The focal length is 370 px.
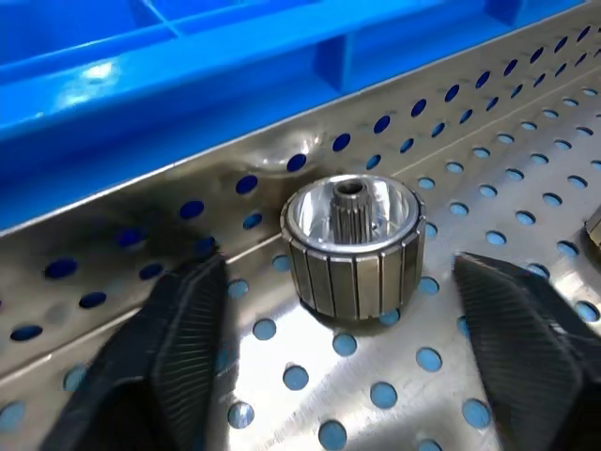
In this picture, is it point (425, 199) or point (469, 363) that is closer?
point (469, 363)

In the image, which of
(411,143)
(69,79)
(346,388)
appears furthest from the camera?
(411,143)

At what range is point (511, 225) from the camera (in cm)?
12.2

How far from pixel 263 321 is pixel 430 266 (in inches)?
2.05

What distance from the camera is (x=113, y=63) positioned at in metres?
0.065

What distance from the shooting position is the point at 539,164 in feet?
0.465

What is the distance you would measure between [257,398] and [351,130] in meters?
0.073

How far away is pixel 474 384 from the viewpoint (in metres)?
0.088

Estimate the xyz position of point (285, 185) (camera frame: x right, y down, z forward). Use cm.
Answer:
(-0.3, -1.1, 10.1)

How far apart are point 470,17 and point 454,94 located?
0.074 feet

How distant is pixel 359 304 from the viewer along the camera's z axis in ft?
0.299

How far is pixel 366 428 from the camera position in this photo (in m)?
0.083

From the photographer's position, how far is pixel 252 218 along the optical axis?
0.336 ft

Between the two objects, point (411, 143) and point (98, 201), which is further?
point (411, 143)

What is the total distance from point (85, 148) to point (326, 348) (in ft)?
0.234

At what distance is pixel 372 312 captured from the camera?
93 mm

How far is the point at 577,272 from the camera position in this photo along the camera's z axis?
110 mm

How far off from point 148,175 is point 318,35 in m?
0.044

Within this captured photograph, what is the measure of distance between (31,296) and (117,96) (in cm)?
4.8

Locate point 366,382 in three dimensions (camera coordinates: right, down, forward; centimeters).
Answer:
(1.7, 3.8, 8.9)

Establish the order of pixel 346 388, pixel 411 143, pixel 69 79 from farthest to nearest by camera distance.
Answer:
pixel 411 143 → pixel 346 388 → pixel 69 79

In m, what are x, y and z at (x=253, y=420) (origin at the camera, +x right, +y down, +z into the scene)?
(-0.010, 0.045, 0.084)

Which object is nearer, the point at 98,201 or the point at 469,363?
the point at 98,201
